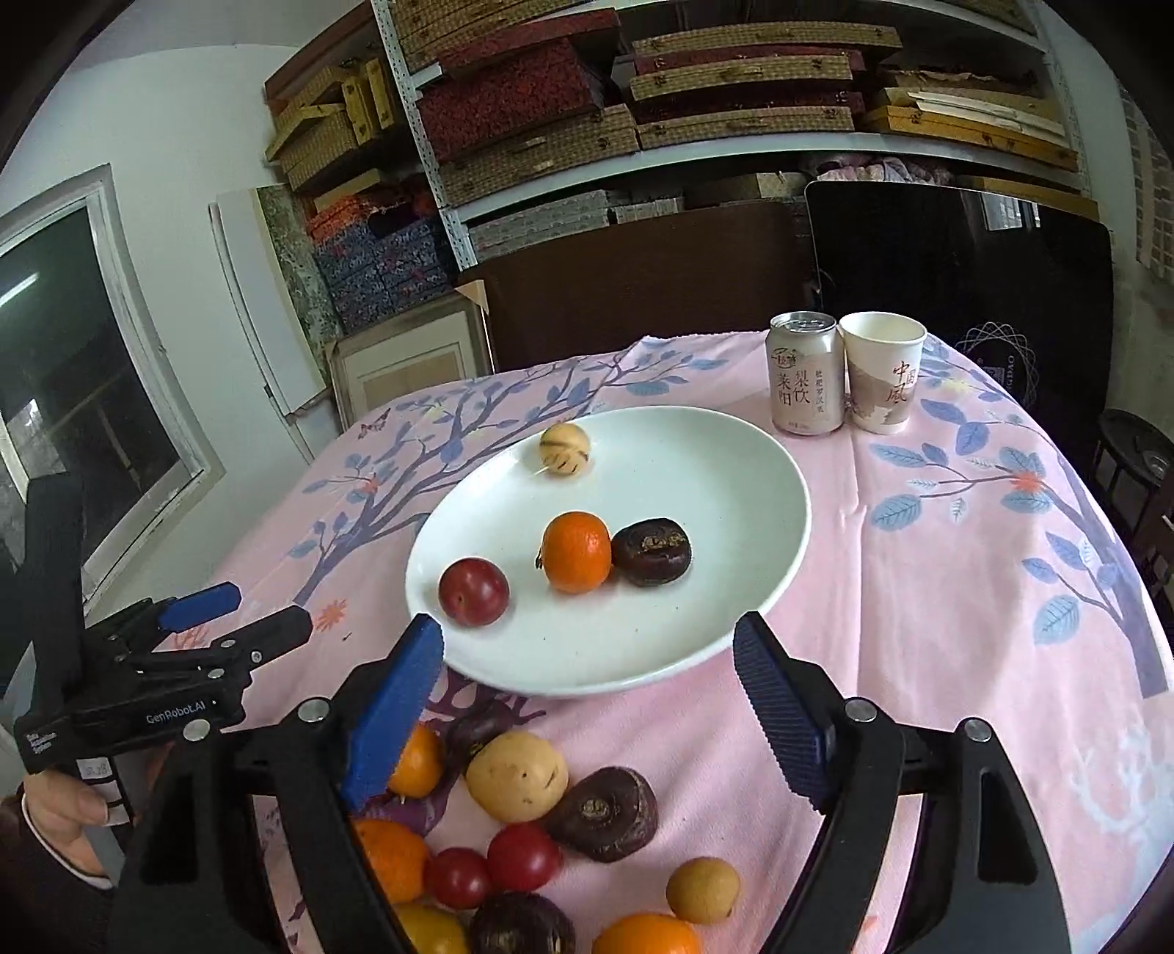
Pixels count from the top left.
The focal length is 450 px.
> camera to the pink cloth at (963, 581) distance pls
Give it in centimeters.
About 18.0 centimeters.
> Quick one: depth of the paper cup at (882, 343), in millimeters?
About 254 millimeters.
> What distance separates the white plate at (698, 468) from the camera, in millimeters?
About 323 millimeters.
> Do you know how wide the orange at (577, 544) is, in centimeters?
About 3.9 centimeters.
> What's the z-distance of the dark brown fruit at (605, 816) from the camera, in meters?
About 0.145 meters.
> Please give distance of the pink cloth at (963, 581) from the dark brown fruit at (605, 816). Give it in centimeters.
About 21.5 centimeters.
